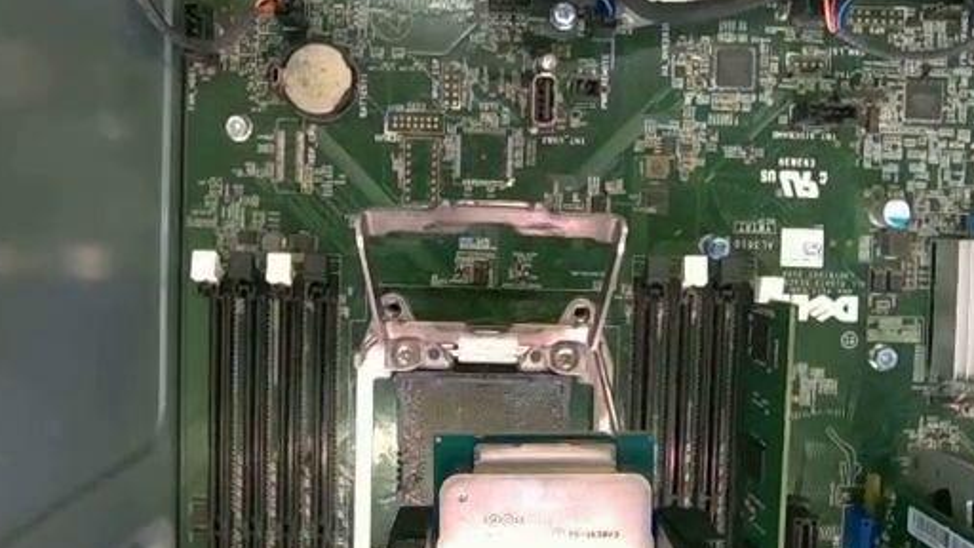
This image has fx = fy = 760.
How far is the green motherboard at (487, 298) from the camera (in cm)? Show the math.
Real span: about 22.7 cm
Edge pixels: (183, 295), (936, 303)
Span in pixels = sqrt((936 - 183)^2 + (303 - 295)^2) = 753 px
Depth = focal length * real span / span in pixels = 760 * 22.7 / 753 = 22.9 cm
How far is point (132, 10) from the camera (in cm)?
19.2
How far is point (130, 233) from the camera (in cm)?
19.7
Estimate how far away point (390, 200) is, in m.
0.22
